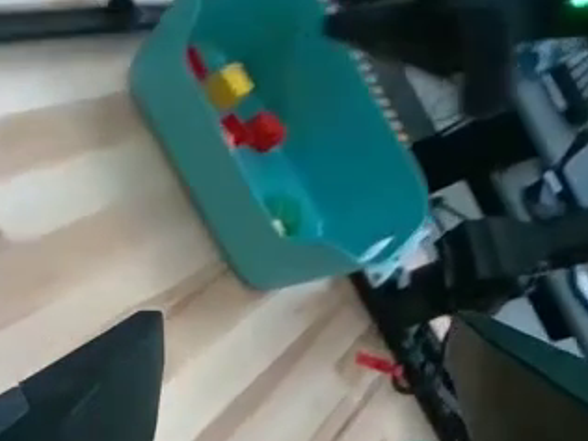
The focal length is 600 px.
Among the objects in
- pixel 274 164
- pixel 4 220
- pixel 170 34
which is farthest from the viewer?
pixel 274 164

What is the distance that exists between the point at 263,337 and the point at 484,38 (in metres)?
0.323

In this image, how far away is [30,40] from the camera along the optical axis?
450 millimetres

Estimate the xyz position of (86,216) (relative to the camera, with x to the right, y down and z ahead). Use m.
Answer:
(-0.151, -0.003, 0.429)

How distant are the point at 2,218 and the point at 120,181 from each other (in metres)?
0.105

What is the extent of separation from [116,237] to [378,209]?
0.868 ft

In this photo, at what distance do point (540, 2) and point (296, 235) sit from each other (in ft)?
1.107

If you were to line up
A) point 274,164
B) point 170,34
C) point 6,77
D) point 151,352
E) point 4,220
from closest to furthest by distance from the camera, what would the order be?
point 151,352 → point 4,220 → point 6,77 → point 170,34 → point 274,164

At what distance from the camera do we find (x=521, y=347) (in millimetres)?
90

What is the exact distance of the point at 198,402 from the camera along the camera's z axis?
17.31 inches

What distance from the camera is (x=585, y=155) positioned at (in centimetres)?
124.7

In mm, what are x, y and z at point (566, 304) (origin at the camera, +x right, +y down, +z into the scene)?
(424, 132, 969)

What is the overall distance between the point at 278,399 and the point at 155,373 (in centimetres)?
42.4

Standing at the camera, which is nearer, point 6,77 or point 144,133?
point 6,77

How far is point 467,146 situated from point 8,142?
2.426ft

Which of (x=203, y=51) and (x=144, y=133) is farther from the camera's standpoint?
(x=203, y=51)

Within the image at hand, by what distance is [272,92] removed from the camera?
62.1 centimetres

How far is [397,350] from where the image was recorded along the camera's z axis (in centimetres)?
65.5

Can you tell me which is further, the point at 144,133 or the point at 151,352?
the point at 144,133

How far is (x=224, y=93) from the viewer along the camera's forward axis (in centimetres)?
57.3

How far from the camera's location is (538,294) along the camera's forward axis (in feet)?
3.204

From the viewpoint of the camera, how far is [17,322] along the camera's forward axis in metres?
0.361

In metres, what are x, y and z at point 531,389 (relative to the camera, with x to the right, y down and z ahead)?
(0.031, 0.022, 0.081)
